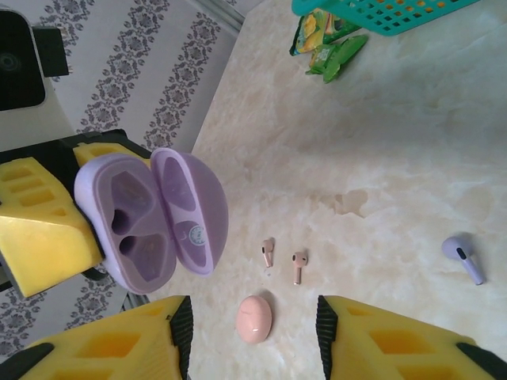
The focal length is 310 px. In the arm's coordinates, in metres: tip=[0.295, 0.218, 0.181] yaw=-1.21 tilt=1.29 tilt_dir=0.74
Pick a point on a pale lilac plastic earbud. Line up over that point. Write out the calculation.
Pale lilac plastic earbud: pixel (463, 255)
Going straight down, the gripper lands at: (490, 364)
Offset right in the picture ~ 0.015 m (measured in the arm's xy plane; from this camera angle, the point appears left of the landing spot)
Offset up in the picture ~ 0.057 m
Picture right, in the arm's axes = (cos(yaw), sin(yaw)) = (cos(-1.21), sin(-1.21)) = (0.353, -0.936)
Picture up, in the arm's axes = (-sin(yaw), cos(yaw)) = (0.936, 0.353)
Move = offset right * picture right + offset up * picture up = 0.015 * (0.353, -0.936) + 0.057 * (0.936, 0.353) = (0.059, 0.006) m
Target = tip + move = (0.295, 0.218) + (0.059, 0.006) = (0.354, 0.224) m
Length of the move = sqrt(0.059**2 + 0.006**2) = 0.059 m
Already lined up (within 0.02 m)? 0.059 >= 0.02, so no
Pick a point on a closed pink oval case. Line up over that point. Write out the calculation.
Closed pink oval case: pixel (254, 318)
Going straight down, the gripper lands at: (490, 364)
Offset right in the picture ~ -0.190 m
Offset up in the picture ~ 0.064 m
Picture right, in the arm's axes = (cos(yaw), sin(yaw)) = (cos(-1.21), sin(-1.21)) = (0.353, -0.936)
Picture up, in the arm's axes = (-sin(yaw), cos(yaw)) = (0.936, 0.353)
Move = offset right * picture right + offset up * picture up = -0.190 * (0.353, -0.936) + 0.064 * (0.936, 0.353) = (-0.007, 0.200) m
Target = tip + move = (0.295, 0.218) + (-0.007, 0.200) = (0.288, 0.418) m
Length of the move = sqrt((-0.007)**2 + 0.200**2) = 0.200 m
Already lined up (within 0.02 m)? 0.200 >= 0.02, so no
